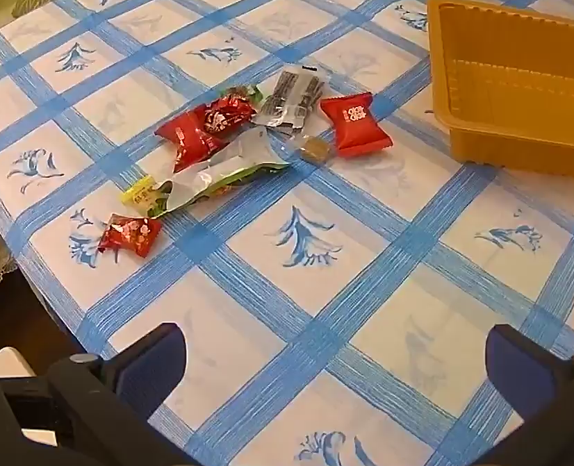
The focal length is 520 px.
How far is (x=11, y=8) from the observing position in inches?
47.23

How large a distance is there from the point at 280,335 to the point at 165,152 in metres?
0.200

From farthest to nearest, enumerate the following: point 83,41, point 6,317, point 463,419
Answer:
point 6,317, point 83,41, point 463,419

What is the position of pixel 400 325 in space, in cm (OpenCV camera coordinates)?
(7.7, 6.4, 34.5)

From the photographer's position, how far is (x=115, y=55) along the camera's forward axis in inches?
20.86

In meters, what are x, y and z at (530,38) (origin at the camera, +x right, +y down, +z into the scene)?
(0.264, -0.212, 0.493)

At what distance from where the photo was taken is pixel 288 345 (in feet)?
1.107

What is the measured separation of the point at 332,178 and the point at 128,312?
0.196m

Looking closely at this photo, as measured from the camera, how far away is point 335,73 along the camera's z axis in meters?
0.514

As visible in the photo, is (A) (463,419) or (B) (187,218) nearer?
(A) (463,419)

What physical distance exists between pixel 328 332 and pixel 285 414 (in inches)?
2.54

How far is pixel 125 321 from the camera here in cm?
34.5

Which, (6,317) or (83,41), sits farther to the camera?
(6,317)

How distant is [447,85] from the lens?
0.406 metres

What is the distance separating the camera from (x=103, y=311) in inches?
13.73

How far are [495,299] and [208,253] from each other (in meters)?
0.214

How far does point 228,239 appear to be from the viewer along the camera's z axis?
15.28 inches

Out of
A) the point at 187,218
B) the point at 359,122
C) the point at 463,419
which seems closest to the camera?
the point at 463,419

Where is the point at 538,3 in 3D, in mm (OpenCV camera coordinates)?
(362, -333, 637)

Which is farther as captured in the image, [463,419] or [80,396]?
[463,419]

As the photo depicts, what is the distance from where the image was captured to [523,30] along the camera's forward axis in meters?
0.489

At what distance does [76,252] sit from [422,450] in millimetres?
284

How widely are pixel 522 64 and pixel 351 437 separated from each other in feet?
1.450
